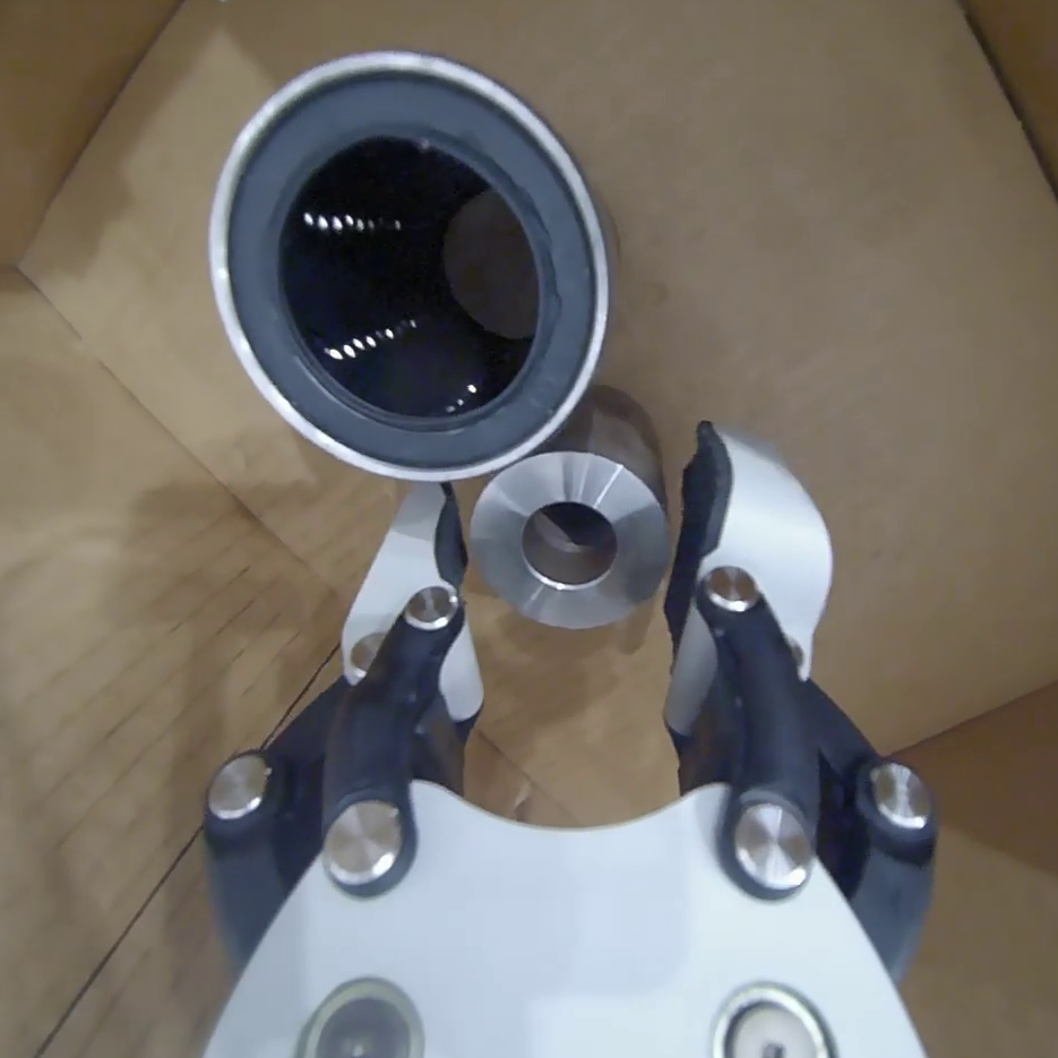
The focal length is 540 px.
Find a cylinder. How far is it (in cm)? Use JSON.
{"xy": [412, 255], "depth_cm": 10.7}
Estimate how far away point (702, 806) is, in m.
0.062
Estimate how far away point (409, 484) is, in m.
0.152
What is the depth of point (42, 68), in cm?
10.0
